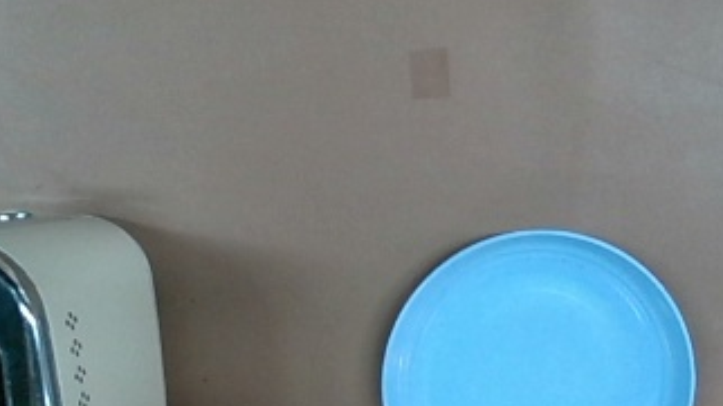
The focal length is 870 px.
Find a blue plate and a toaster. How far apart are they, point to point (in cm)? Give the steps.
Blue plate: pixel (540, 377), depth: about 56.6 cm
Toaster: pixel (1, 333), depth: about 38.1 cm
Offset across the image: about 26.4 cm
Depth offset = 56.6 - 38.1 = 18.5 cm
Straight-line distance = sqrt(offset across the image^2 + depth offset^2) = sqrt(26.4^2 + 18.5^2) = 32.2 cm
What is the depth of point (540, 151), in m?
0.547
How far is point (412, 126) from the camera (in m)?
0.544
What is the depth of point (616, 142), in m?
0.546
